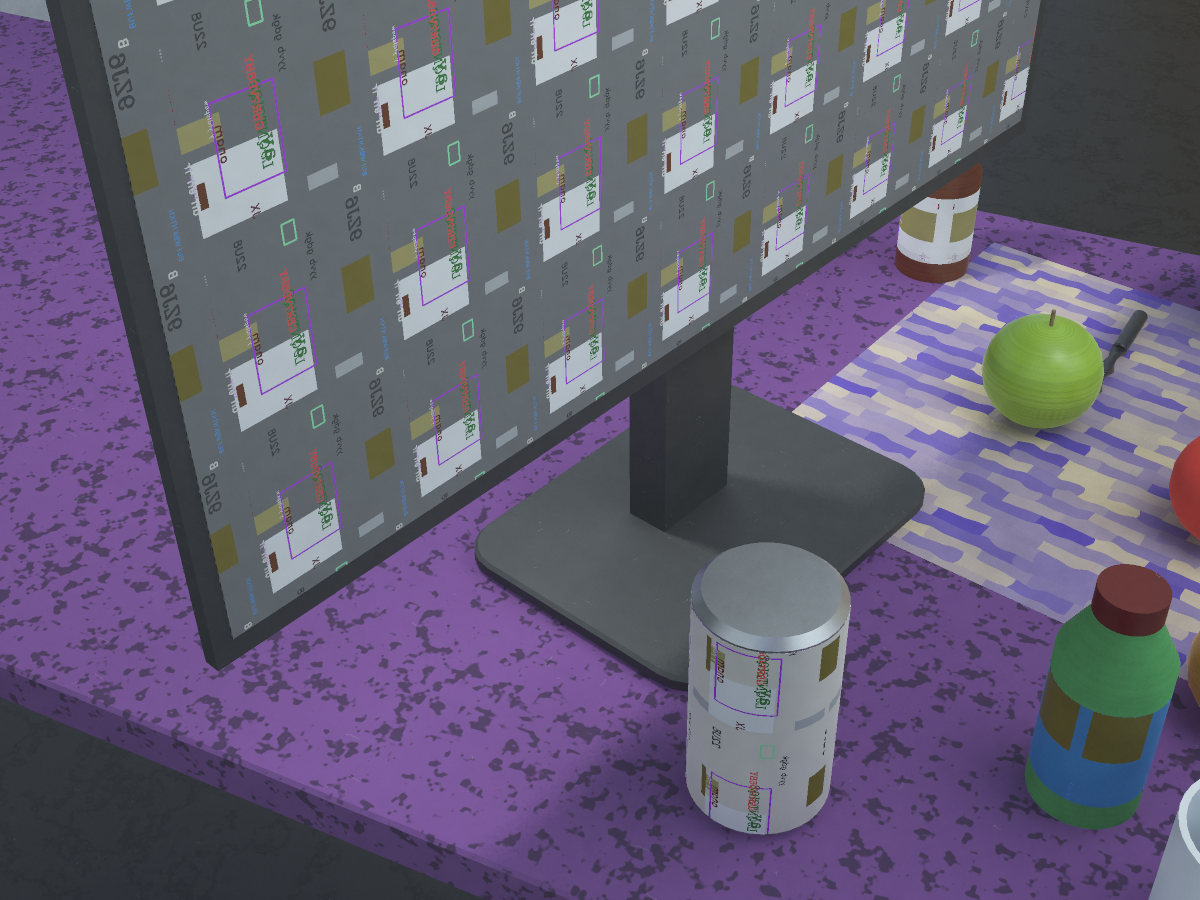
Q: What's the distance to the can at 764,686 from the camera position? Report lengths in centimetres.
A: Looks like 61.8 centimetres.
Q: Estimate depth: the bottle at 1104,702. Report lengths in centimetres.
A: Close to 63.4 centimetres.
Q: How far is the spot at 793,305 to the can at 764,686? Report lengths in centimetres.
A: Straight line: 46.2 centimetres.
